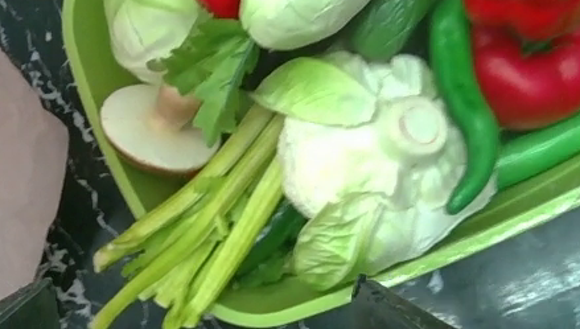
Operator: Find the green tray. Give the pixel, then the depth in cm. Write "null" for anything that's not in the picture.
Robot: (574, 180), 31.9cm
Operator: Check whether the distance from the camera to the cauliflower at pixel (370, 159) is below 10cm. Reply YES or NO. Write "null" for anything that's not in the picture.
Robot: NO
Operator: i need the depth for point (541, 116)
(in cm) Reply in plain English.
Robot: I'd say 32.8cm.
